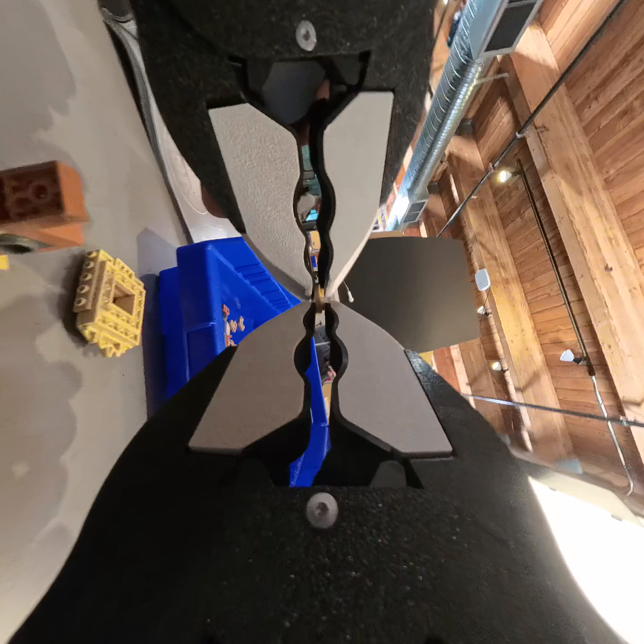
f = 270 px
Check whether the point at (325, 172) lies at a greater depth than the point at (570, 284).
No

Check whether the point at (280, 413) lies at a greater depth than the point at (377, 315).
No

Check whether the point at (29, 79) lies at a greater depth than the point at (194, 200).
No

